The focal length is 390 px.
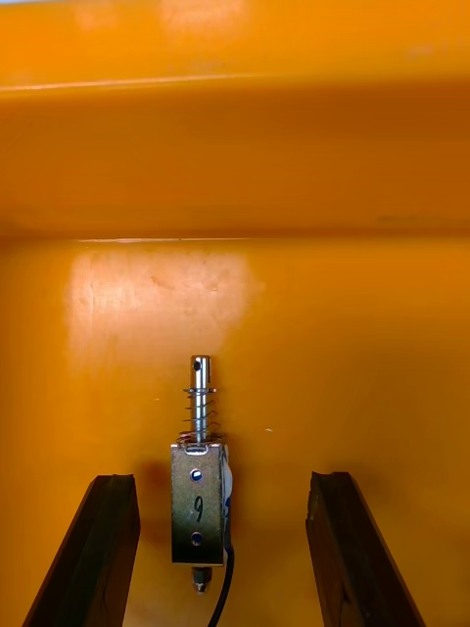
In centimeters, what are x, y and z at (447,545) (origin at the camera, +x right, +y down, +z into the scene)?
(6.1, 6.7, 10.5)

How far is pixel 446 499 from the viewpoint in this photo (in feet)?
0.35

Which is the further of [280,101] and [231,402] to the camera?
[231,402]

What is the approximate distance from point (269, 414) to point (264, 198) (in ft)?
0.20

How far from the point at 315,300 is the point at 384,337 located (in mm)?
22

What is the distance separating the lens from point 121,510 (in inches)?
3.43

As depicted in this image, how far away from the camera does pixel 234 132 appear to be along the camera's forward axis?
0.208ft

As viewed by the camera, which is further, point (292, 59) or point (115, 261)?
point (115, 261)

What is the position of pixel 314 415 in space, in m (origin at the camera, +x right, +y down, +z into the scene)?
(0.026, 0.033, 0.112)

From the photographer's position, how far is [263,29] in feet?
0.17

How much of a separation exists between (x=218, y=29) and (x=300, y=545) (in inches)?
4.84

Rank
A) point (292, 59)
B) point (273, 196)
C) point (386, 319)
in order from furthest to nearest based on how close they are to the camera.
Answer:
point (386, 319) > point (273, 196) > point (292, 59)

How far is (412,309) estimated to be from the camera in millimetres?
112

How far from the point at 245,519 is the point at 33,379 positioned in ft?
0.26

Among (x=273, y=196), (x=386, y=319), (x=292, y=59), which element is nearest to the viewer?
(x=292, y=59)

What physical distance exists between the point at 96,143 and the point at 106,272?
0.199 ft

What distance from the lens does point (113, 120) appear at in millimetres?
60

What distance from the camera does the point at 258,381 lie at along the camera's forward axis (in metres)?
0.12

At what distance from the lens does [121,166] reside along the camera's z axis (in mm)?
75

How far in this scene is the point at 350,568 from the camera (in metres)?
0.07

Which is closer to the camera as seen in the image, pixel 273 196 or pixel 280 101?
pixel 280 101

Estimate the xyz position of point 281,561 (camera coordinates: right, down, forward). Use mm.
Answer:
(16, 74, 109)

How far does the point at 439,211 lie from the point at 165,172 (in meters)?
0.07
